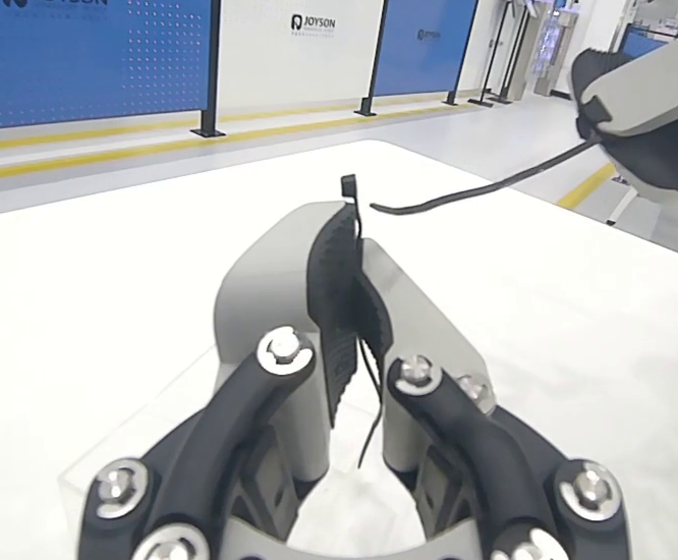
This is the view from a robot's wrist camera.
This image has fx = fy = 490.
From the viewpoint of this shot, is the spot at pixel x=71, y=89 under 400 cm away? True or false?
True
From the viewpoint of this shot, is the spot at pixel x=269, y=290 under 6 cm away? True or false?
False
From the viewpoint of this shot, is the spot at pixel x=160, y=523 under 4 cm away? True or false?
False
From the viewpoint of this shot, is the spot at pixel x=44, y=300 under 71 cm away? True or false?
True
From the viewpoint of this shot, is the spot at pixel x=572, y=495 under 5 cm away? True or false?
False
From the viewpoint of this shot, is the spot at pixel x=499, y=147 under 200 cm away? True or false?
False
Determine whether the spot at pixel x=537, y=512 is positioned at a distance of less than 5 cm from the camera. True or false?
False
